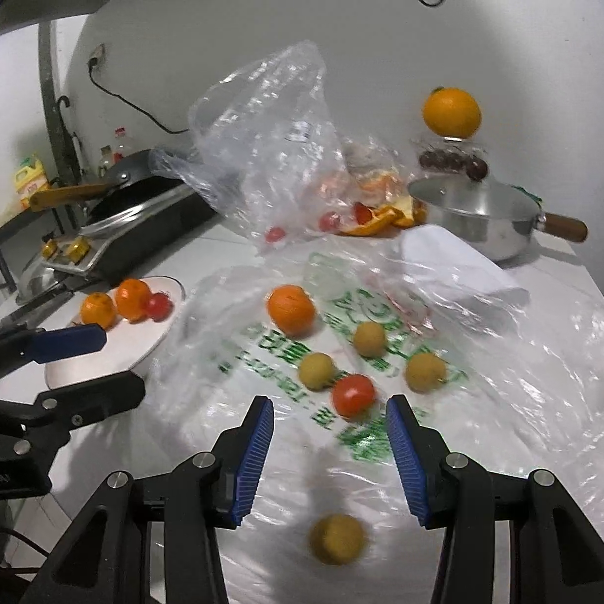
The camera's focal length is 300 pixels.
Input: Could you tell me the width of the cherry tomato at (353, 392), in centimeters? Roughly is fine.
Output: 3
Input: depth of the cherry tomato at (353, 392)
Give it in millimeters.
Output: 174
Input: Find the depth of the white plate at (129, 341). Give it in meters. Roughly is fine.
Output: 0.26
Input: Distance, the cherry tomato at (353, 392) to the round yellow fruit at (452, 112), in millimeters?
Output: 435
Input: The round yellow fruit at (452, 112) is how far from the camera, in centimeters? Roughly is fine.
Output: 35
